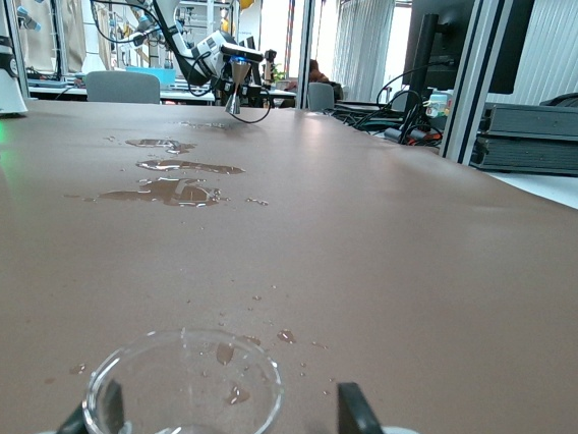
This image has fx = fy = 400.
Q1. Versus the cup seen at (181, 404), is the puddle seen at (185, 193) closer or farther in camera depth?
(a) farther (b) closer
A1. (a)

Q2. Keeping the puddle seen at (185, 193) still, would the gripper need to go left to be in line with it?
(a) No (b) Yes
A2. (b)

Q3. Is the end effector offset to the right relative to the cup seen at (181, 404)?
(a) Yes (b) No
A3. (a)

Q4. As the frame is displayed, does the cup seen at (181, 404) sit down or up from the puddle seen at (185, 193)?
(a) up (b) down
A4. (b)

